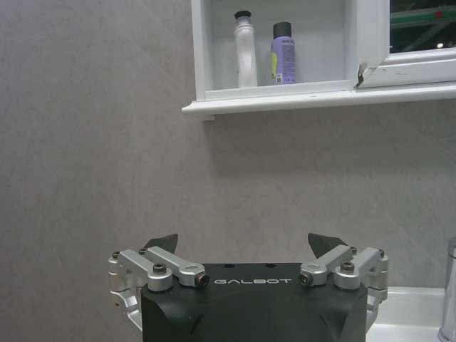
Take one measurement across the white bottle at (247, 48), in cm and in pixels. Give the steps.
Physical span ~ 3.2 cm
Endpoints: (237, 49), (254, 48)
Span in pixels = sqrt((254 - 237)**2 + (49 - 48)**2) = 17 px
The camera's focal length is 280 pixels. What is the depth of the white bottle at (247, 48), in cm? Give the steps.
Distance from the camera = focal length * physical span / span in pixels = 280 * 3.2 / 17 = 52.7 cm
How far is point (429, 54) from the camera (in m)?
0.413
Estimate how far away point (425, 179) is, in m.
0.530
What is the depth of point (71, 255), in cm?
67.5
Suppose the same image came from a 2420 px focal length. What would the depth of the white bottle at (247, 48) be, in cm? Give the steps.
Distance from the camera = focal length * physical span / span in pixels = 2420 * 3.2 / 17 = 455.5 cm
